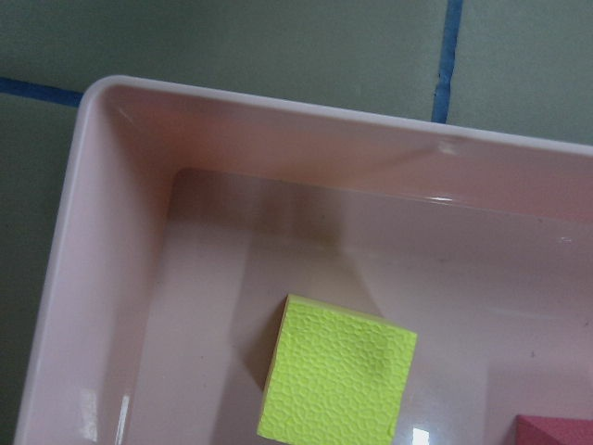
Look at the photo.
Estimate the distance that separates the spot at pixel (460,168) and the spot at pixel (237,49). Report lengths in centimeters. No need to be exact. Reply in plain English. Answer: Estimated: 16 centimetres.
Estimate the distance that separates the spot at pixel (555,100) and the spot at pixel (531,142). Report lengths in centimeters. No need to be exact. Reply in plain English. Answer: Estimated: 14 centimetres.
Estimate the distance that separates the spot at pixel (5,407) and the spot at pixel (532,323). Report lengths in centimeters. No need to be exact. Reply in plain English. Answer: Estimated: 32 centimetres.
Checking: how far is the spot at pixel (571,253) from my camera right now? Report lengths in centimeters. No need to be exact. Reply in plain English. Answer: Estimated at 27 centimetres.
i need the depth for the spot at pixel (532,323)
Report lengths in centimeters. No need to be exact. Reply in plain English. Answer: 26 centimetres.
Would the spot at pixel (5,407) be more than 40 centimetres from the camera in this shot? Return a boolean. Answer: false
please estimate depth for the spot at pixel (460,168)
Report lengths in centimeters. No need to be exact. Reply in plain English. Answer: Roughly 21 centimetres.
